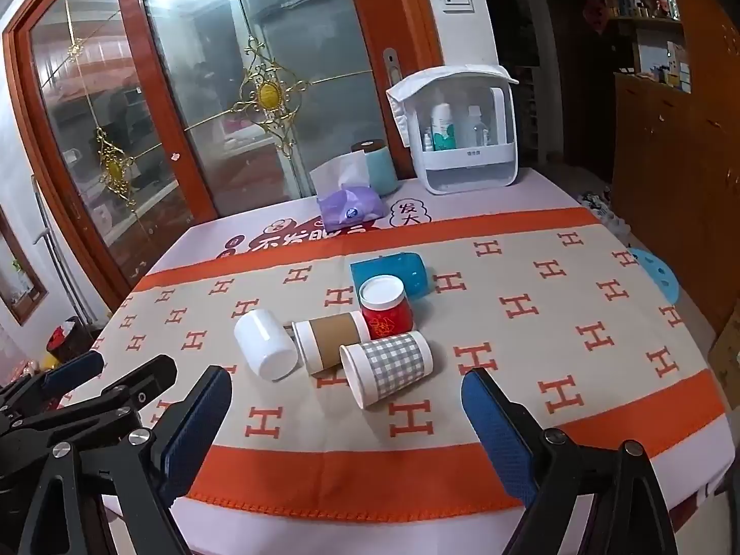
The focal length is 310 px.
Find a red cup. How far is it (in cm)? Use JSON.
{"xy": [385, 306], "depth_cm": 35.1}
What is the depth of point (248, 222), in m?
0.869
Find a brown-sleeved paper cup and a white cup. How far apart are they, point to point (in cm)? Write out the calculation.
Brown-sleeved paper cup: at (330, 342), depth: about 35.5 cm
White cup: at (265, 344), depth: about 37.6 cm
Gap across the image: about 8.2 cm
Depth gap = 37.6 - 35.5 = 2.1 cm
Distance = sqrt(gap across the image^2 + depth gap^2) = sqrt(8.2^2 + 2.1^2) = 8.5 cm
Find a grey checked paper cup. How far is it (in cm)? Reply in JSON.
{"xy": [387, 363], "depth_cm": 30.6}
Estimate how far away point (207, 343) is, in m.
0.484
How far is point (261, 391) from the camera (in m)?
0.384
